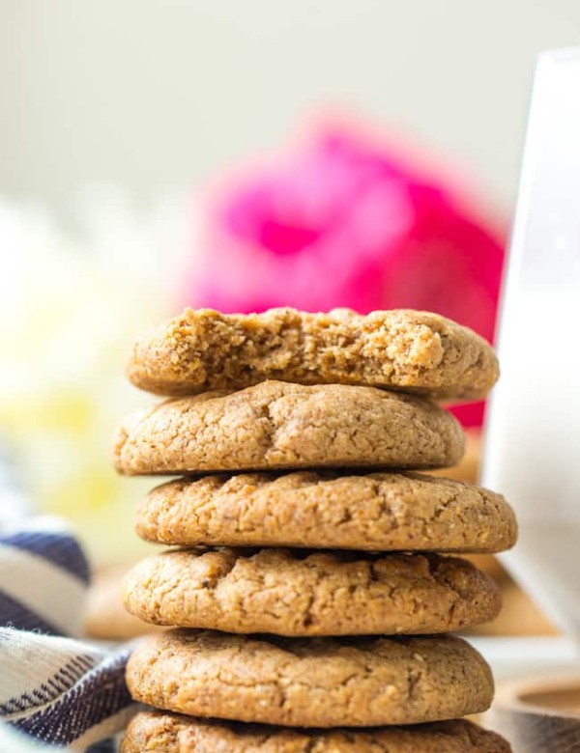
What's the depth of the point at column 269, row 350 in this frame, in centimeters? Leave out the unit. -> 31.5
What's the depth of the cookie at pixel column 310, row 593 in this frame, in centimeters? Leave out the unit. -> 29.1
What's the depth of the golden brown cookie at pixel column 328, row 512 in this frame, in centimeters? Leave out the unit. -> 28.9
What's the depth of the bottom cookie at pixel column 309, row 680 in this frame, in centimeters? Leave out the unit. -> 28.9
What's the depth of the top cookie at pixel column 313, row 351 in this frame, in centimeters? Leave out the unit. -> 31.3
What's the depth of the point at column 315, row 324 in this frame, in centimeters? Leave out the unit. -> 31.3
